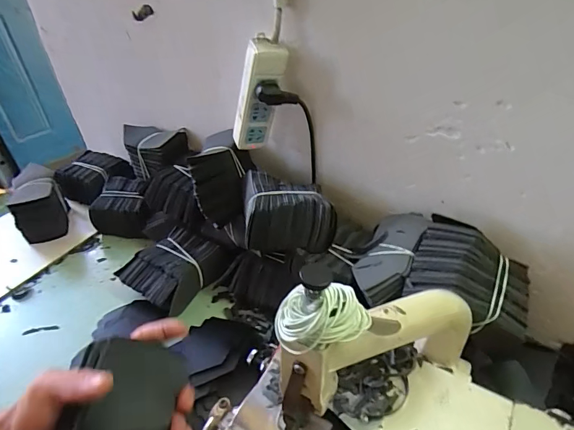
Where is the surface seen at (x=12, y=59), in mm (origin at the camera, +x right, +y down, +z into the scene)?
(-1465, -832, 2127)

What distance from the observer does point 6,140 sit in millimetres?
2305

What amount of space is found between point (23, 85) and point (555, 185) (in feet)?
8.39

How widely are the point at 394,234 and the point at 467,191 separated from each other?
0.372ft

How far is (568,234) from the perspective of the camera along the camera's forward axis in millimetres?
500

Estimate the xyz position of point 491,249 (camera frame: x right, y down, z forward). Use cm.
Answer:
(25.9, 4.4, 50.6)

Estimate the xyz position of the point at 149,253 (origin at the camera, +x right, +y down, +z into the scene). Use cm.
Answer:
(-24.5, 6.9, 71.3)

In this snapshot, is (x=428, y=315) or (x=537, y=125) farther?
(x=537, y=125)

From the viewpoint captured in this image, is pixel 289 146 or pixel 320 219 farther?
pixel 289 146

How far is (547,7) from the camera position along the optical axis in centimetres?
36.3

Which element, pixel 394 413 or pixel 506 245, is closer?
pixel 394 413

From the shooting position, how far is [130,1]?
28.56 inches

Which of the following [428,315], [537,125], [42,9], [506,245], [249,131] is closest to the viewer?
[428,315]

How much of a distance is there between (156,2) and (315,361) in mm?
671

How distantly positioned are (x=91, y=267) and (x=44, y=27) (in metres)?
0.60

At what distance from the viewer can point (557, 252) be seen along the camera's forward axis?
0.52 metres

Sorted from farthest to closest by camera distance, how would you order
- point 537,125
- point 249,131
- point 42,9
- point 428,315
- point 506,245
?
point 42,9 → point 249,131 → point 506,245 → point 537,125 → point 428,315

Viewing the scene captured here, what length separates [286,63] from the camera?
1.891 feet

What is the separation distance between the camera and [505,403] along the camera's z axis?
0.43 m

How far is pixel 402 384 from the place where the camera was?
44.7cm

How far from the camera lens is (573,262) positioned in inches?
20.24

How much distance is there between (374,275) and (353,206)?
0.18 m

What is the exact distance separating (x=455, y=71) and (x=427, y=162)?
133 mm
